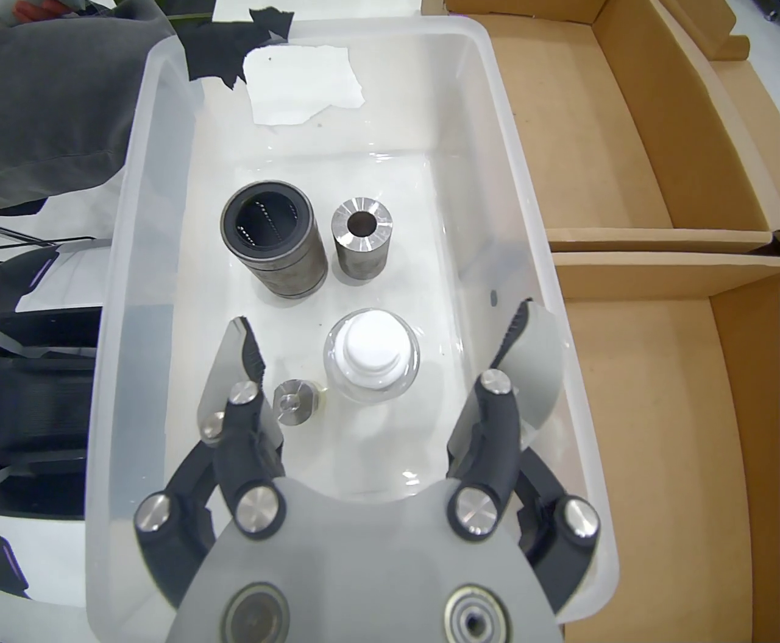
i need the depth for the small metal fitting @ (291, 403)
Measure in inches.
6.2 inches
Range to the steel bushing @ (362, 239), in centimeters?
17.8 centimeters
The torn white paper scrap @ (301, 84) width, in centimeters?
4.6 centimeters
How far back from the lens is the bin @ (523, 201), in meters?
0.135 meters
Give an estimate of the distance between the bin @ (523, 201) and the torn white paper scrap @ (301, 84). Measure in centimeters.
16.3 centimeters
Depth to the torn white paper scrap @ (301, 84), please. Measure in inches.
7.4 inches
